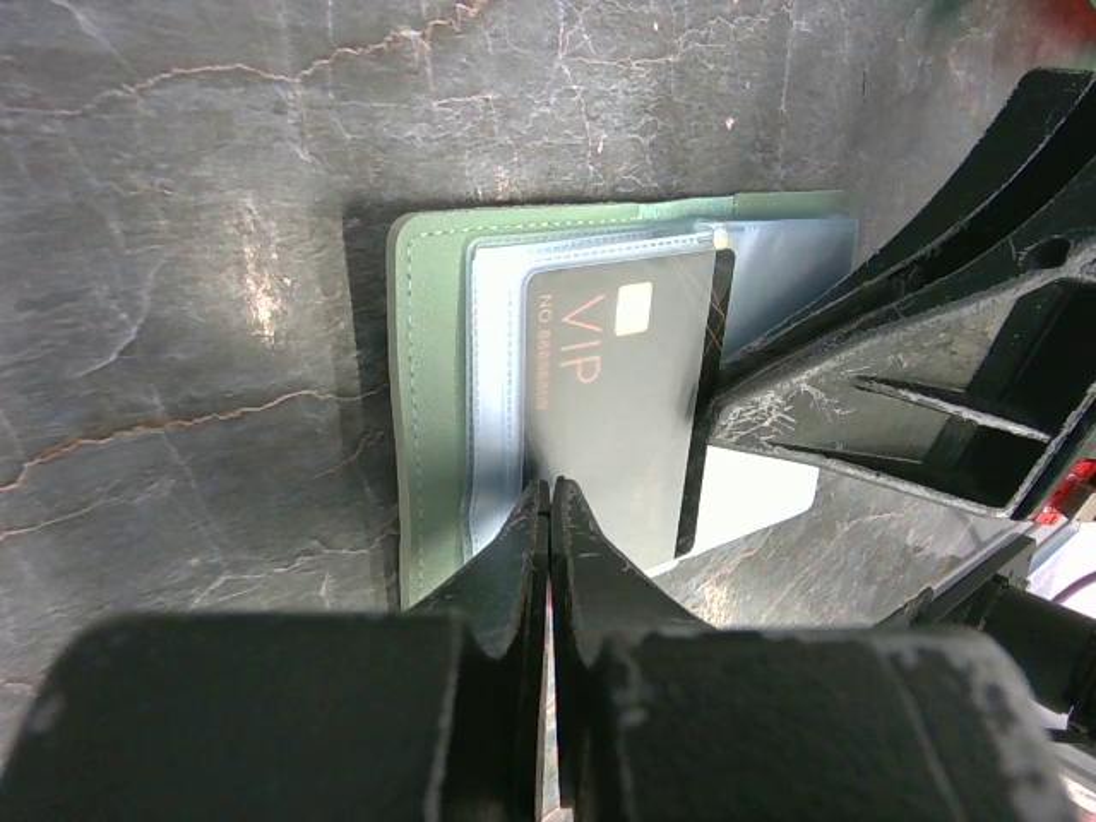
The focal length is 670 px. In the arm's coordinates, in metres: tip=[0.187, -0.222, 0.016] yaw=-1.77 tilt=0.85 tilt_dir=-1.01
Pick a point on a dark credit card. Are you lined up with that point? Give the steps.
Dark credit card: pixel (622, 334)
Going straight down, the gripper lands at: (521, 486)
Error right in the picture ≈ 0.019 m
Error up in the picture ≈ 0.036 m
Picture right, in the arm's axes = (cos(yaw), sin(yaw)) = (cos(-1.77), sin(-1.77)) = (-0.198, -0.980)
Picture up, in the arm's axes = (-sin(yaw), cos(yaw)) = (0.980, -0.198)
Move = error right * picture right + error up * picture up = 0.019 * (-0.198, -0.980) + 0.036 * (0.980, -0.198) = (0.032, -0.026) m
Target = tip + move = (0.187, -0.222) + (0.032, -0.026) = (0.219, -0.248) m
Length of the move = sqrt(0.032^2 + (-0.026)^2) = 0.041 m
Lined up (within 0.02 m)? 0.041 >= 0.02, so no
